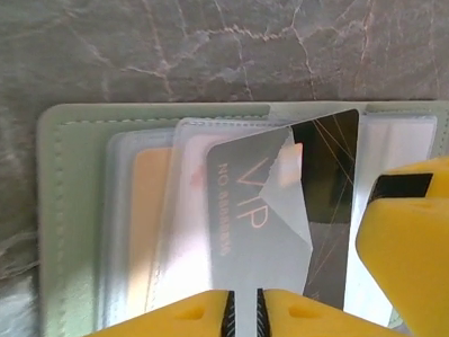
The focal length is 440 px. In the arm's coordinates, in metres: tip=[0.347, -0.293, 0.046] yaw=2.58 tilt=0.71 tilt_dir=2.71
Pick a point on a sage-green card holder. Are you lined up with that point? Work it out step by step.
Sage-green card holder: pixel (73, 132)
Spot straight below the gripper: (175, 251)
Error right in the picture ≈ -0.019 m
Error up in the picture ≈ 0.036 m
Picture right, in the arm's axes = (cos(yaw), sin(yaw)) = (cos(2.58), sin(2.58)) = (-0.846, 0.533)
Picture up, in the arm's axes = (-sin(yaw), cos(yaw)) = (-0.533, -0.846)
Move = error right × picture right + error up × picture up = -0.019 × (-0.846, 0.533) + 0.036 × (-0.533, -0.846) = (-0.003, -0.041) m
Goal = tip + move = (0.347, -0.293) + (-0.003, -0.041) = (0.344, -0.334) m
Distance to move = √((-0.003)² + (-0.041)²) = 0.041 m
Lined up (within 0.02 m)? 0.041 ≥ 0.02, so no
